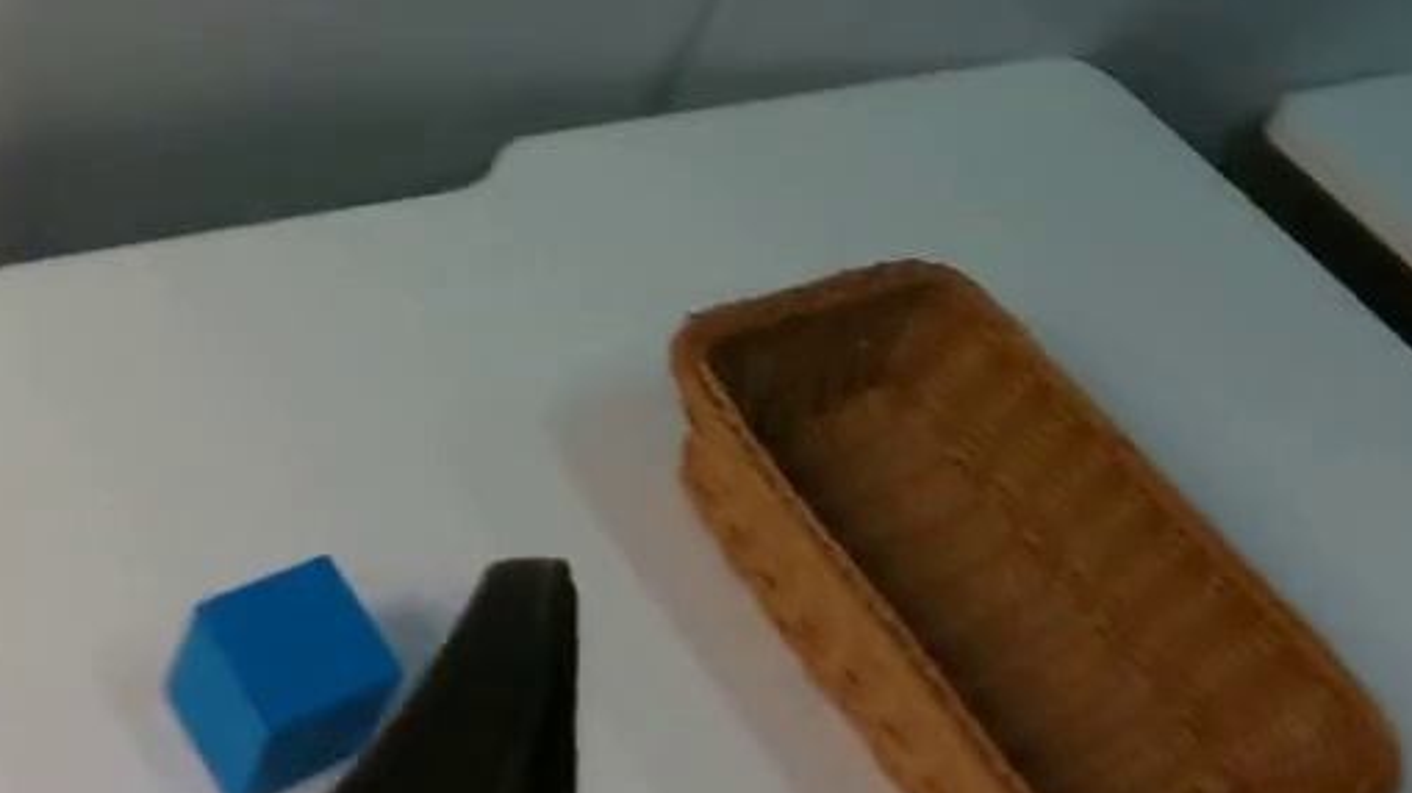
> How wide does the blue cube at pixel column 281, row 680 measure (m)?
Somewhere near 0.070 m.
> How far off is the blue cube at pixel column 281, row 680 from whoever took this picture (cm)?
Around 53.5 cm.
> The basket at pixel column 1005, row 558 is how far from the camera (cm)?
About 75.5 cm from the camera.
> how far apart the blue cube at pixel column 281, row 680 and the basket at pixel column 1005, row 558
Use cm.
My estimate is 35.0 cm.
